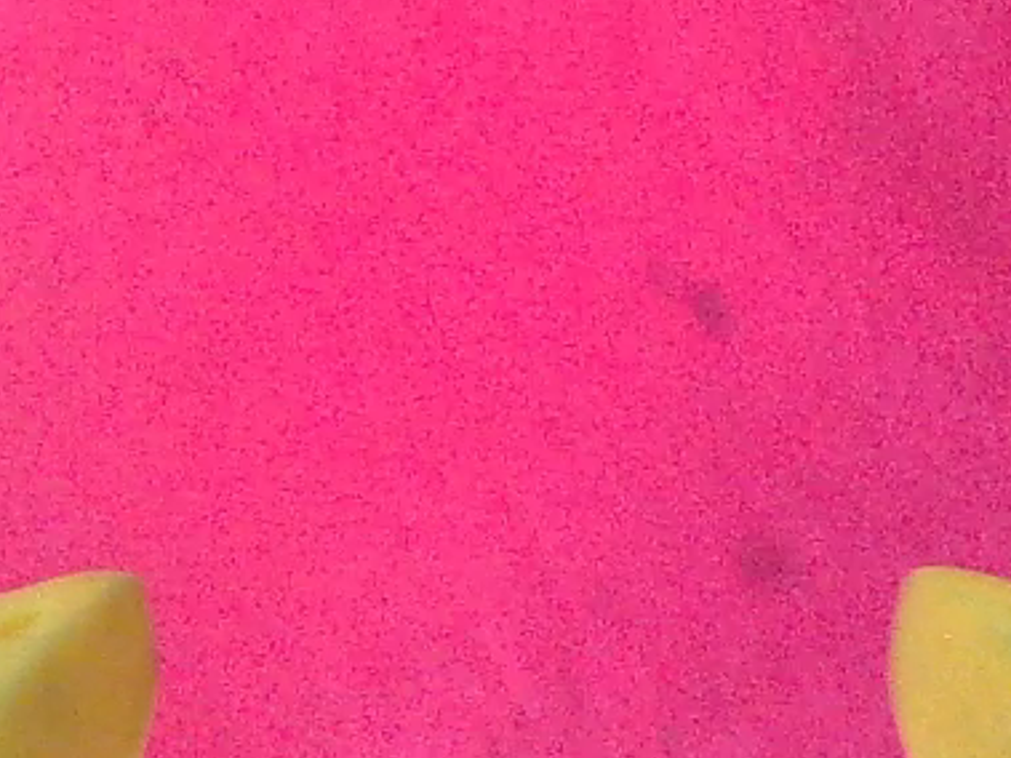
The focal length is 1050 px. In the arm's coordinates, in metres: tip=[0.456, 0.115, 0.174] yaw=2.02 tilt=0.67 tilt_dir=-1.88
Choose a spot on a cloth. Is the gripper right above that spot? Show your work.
Cloth: pixel (534, 129)
Going straight down, the gripper lands at: (875, 382)
Error right in the picture ≈ -0.083 m
Error up in the picture ≈ 0.058 m
Picture right, in the arm's axes = (cos(yaw), sin(yaw)) = (cos(2.02), sin(2.02)) = (-0.434, 0.901)
Picture up, in the arm's axes = (-sin(yaw), cos(yaw)) = (-0.901, -0.434)
Move = error right × picture right + error up × picture up = -0.083 × (-0.434, 0.901) + 0.058 × (-0.901, -0.434) = (-0.016, -0.100) m
Goal = tip + move = (0.456, 0.115) + (-0.016, -0.100) = (0.440, 0.015) m
Length of the move = √((-0.016)² + (-0.100)²) = 0.101 m
Lined up (within 0.02 m)? 0.101 ≥ 0.02, so no
